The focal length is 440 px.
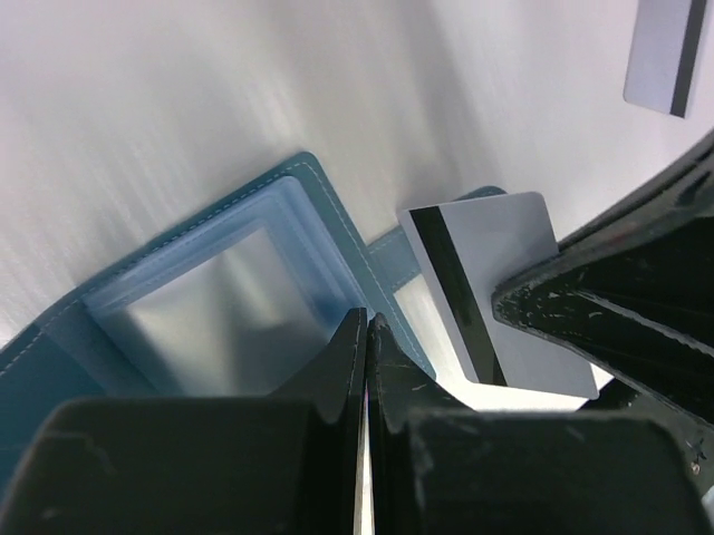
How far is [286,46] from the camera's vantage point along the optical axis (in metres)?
0.136

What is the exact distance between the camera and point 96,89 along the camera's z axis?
0.117 meters

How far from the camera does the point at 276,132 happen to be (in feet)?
0.457

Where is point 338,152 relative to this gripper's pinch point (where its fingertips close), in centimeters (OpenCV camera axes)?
(-0.9, -5.9, 0.0)

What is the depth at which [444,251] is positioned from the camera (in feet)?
0.516

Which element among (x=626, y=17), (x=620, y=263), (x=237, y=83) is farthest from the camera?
(x=626, y=17)

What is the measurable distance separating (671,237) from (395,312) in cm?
9.2

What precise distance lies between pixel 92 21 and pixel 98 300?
0.075 metres

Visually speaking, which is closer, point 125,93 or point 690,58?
point 125,93

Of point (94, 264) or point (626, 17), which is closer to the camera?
point (94, 264)

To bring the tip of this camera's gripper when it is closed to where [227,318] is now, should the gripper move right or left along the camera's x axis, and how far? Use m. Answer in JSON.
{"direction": "left", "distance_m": 0.042}

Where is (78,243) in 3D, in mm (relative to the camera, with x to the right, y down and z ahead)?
(-80, -7, 122)

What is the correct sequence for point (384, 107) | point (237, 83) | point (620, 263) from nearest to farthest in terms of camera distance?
point (620, 263), point (237, 83), point (384, 107)

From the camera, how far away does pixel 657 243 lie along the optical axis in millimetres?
101

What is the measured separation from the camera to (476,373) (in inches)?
7.24

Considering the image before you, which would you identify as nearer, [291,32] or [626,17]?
[291,32]

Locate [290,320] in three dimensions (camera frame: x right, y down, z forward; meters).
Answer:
(-0.023, 0.017, 0.139)

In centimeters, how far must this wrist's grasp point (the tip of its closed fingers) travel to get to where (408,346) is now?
3.2

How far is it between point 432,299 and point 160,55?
0.410 ft

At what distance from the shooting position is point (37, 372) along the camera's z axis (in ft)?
0.367

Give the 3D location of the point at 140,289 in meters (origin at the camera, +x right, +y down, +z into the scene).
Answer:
(-0.063, 0.006, 0.122)

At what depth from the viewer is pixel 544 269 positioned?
5.10 inches

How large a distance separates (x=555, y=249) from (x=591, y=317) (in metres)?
0.022

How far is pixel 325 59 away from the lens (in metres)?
0.142

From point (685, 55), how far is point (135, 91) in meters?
0.253

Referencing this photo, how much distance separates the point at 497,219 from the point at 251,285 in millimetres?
79

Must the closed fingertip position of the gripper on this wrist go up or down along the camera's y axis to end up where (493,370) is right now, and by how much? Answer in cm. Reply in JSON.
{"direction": "down", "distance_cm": 2.2}
